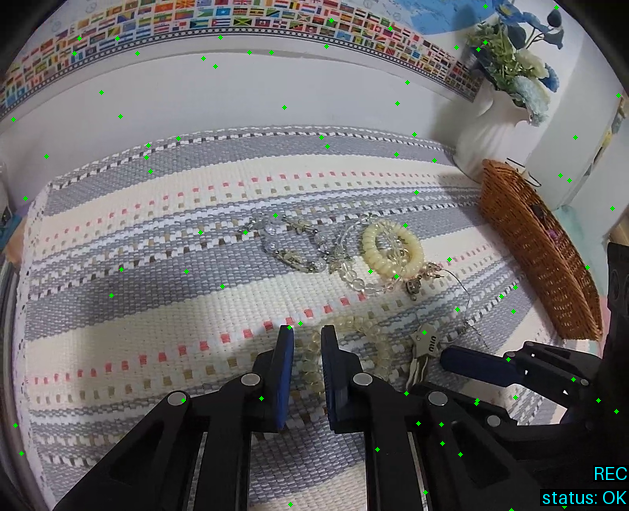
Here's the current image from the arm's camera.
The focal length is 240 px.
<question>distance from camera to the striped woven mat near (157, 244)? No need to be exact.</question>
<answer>about 15 cm</answer>
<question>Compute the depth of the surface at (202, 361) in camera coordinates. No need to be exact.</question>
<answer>about 11 cm</answer>
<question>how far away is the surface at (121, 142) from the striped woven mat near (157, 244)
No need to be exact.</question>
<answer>about 15 cm</answer>
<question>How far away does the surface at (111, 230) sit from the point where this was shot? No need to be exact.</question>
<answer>about 14 cm</answer>
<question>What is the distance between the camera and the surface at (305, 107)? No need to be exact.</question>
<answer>about 24 cm</answer>
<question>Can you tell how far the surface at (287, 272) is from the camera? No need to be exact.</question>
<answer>about 16 cm</answer>
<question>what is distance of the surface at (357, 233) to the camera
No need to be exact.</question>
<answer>about 19 cm</answer>
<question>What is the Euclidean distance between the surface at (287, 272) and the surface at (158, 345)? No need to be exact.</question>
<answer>about 9 cm</answer>
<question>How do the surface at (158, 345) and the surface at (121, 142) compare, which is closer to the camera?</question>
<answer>the surface at (158, 345)</answer>
